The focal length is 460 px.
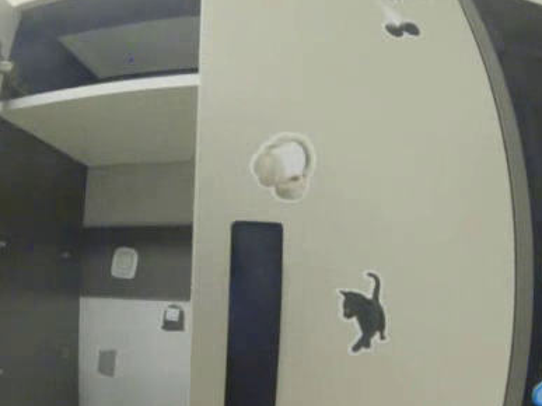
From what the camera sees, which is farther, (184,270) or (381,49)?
(184,270)

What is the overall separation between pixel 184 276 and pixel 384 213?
0.409 meters

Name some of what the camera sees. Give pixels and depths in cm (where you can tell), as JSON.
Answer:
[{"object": "grey cabinet", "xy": [121, 116], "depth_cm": 48.0}, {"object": "black handle", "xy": [252, 333]}]

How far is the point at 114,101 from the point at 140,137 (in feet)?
0.391

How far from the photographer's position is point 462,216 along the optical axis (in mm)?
323

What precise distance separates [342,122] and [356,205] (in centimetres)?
7.1

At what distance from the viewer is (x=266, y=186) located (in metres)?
0.304

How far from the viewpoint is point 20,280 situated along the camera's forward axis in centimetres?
44.7

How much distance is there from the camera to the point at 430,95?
0.346 meters

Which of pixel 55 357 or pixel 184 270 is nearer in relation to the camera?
pixel 55 357

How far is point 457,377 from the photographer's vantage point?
28.7 cm

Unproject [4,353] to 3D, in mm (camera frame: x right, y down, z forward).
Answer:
(-286, 173, 394)

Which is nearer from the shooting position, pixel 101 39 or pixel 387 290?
pixel 387 290

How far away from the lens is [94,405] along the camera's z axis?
56.9 centimetres

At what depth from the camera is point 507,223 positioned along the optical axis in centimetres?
32.5

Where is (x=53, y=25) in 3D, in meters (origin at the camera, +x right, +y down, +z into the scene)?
(-0.256, -0.278, 0.494)

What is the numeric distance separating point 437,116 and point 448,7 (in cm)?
16.1

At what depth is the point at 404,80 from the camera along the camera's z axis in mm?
345
